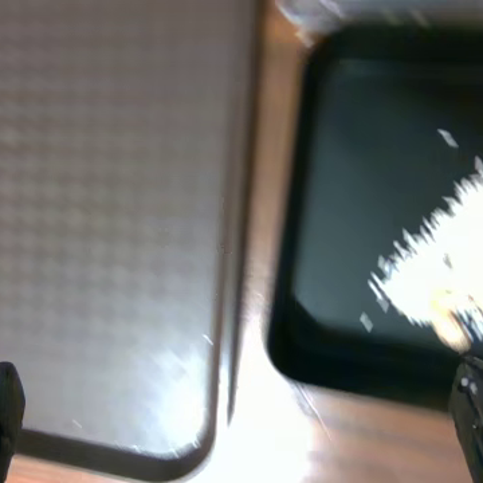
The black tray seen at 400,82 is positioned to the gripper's right.
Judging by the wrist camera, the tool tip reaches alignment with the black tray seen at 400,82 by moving up.
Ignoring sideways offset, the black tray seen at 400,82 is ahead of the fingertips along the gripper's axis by seven inches.
